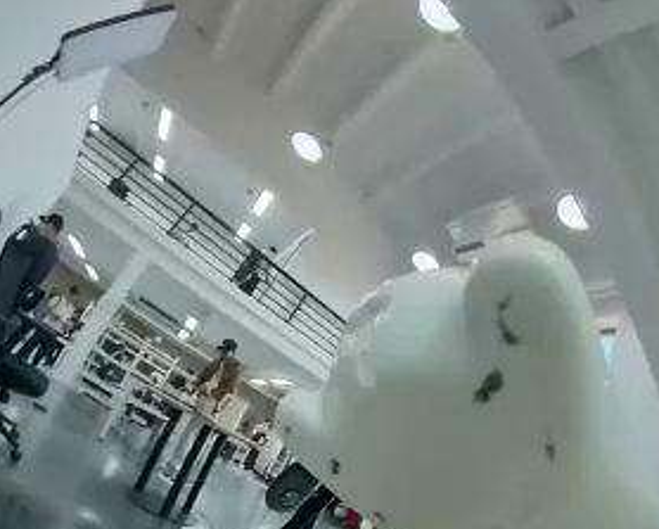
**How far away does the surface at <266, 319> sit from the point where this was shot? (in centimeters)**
664.7 centimeters

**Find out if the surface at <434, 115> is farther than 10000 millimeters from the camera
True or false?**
false

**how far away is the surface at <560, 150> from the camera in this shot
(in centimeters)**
153.9 centimeters

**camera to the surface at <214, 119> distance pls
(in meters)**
7.505 meters

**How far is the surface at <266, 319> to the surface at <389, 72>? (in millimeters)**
4655 millimeters

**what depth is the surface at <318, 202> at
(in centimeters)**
802.9 centimeters

